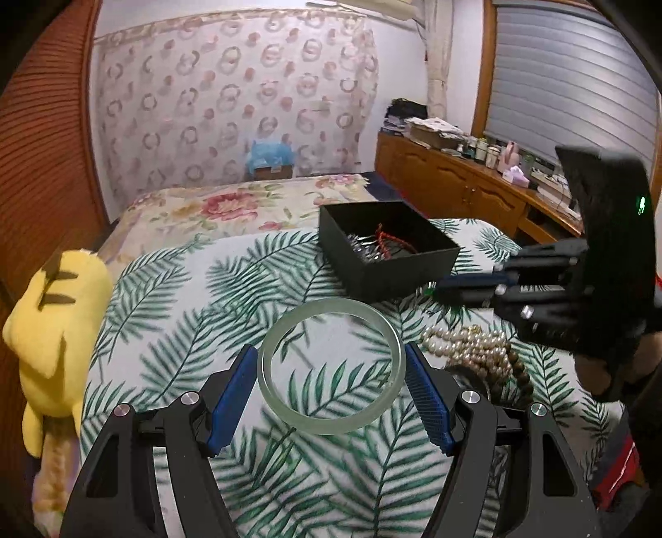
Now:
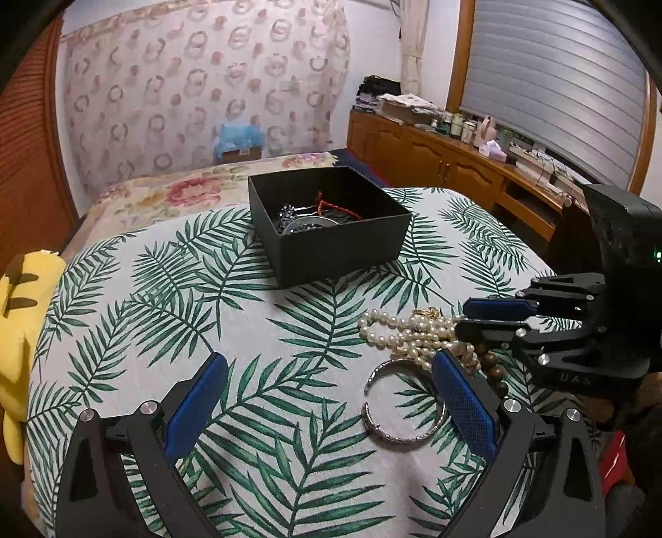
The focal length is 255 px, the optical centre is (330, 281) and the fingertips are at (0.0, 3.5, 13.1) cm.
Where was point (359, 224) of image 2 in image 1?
[423, 255]
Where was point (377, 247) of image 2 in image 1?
[434, 275]
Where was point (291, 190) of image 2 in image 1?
[357, 221]
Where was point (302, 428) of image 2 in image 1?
[385, 418]
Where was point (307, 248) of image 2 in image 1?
[382, 274]
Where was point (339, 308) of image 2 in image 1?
[404, 324]
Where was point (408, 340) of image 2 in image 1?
[460, 349]
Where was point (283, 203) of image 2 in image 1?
[349, 232]
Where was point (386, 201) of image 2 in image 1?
[440, 236]
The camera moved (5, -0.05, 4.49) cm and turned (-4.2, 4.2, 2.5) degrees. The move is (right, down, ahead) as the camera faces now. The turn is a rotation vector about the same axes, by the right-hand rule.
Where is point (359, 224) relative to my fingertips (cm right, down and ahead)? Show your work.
Same point in image 1: (423, 255)
Lens distortion: too large to triangulate
Depth ≈ 20.1 cm
Right of the camera = (x - centre x) × depth / focal length = (359 - 330) × 20.1 / 255 = 2.3 cm
Down from the camera = (y - centre y) × depth / focal length = (224 - 281) × 20.1 / 255 = -4.5 cm
From the fingertips = (right, down, depth) - fingertips = (2.3, -4.5, 20.1) - (0.0, 3.5, 13.1) = (2.3, -8.0, 7.0) cm
Between the fingers? no
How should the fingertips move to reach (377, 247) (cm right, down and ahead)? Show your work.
Same point in image 1: (434, 275)
Lens distortion: too large to triangulate
Depth ≈ 23.2 cm
Right of the camera = (x - centre x) × depth / focal length = (377 - 330) × 23.2 / 255 = 4.3 cm
Down from the camera = (y - centre y) × depth / focal length = (247 - 281) × 23.2 / 255 = -3.1 cm
From the fingertips = (right, down, depth) - fingertips = (4.3, -3.1, 23.2) - (0.0, 3.5, 13.1) = (4.3, -6.6, 10.1) cm
Between the fingers? no
